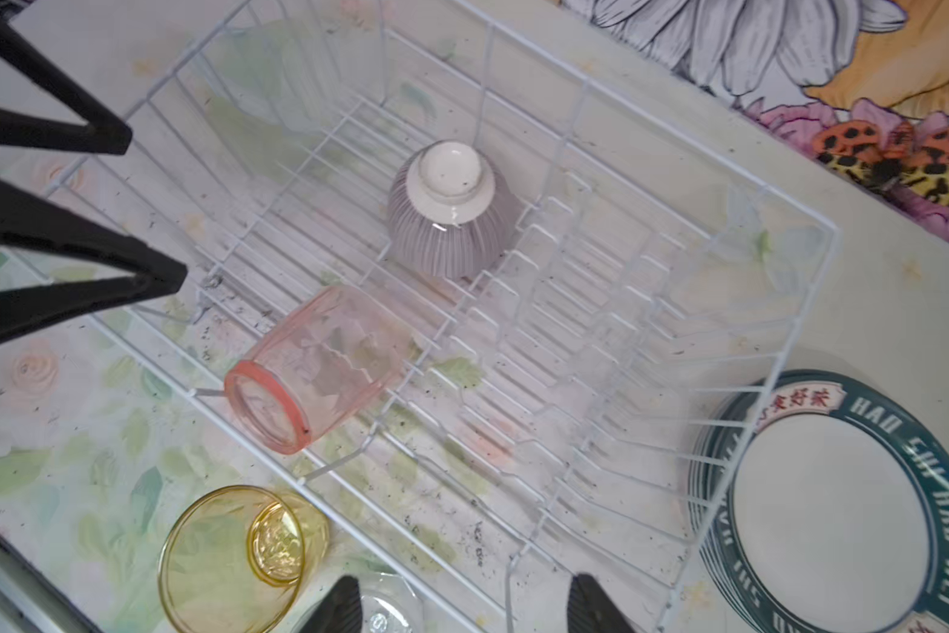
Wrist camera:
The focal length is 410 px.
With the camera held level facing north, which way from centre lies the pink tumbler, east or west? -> West
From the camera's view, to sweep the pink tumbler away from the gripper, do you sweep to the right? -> No
